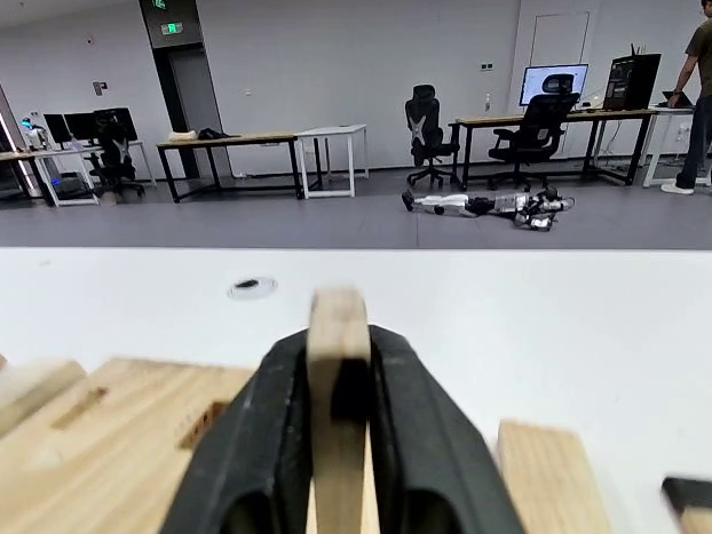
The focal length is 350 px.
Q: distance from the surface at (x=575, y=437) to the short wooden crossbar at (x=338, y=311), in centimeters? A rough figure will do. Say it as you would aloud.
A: fourteen centimetres
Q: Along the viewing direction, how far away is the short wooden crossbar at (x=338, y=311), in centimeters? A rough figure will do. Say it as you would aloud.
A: eight centimetres
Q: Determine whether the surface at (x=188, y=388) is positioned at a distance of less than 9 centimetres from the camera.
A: no
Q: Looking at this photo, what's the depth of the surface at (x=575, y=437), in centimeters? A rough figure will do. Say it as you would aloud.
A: fifteen centimetres
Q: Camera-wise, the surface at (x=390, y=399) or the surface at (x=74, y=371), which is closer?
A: the surface at (x=390, y=399)
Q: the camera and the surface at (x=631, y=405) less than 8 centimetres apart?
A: no
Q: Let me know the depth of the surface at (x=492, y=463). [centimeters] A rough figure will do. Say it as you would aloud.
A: five centimetres
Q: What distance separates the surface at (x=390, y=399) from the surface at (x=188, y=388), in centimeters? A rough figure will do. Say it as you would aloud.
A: fifteen centimetres
